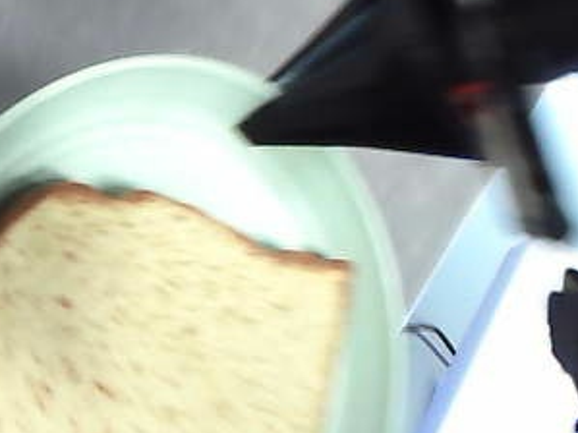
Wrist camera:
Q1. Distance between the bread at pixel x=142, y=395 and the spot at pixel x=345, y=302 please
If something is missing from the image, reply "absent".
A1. about 78 mm

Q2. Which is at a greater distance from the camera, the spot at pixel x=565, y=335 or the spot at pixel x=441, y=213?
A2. the spot at pixel x=441, y=213

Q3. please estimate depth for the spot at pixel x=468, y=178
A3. about 571 mm

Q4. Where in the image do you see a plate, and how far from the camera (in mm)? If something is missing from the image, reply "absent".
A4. x=115, y=95, 271 mm

